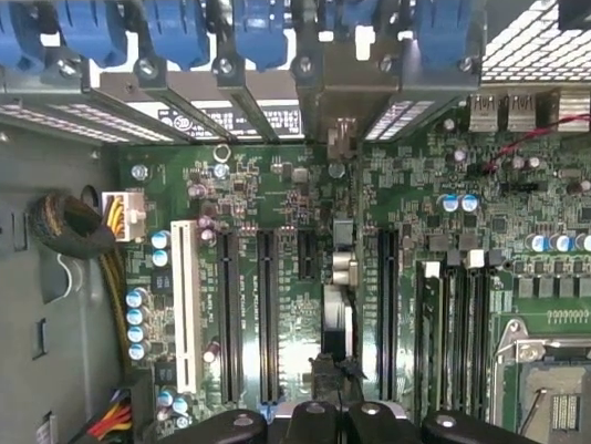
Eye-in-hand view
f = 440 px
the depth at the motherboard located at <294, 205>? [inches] approximately 8.8 in
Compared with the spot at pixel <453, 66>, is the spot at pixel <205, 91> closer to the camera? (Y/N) N
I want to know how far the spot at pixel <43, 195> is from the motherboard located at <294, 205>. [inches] approximately 4.3 in
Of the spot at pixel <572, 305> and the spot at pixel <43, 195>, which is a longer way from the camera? the spot at pixel <572, 305>
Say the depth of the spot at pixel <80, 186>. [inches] approximately 7.9 in
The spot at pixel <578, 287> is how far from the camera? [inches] approximately 8.5 in
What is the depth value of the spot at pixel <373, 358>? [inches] approximately 8.7 in
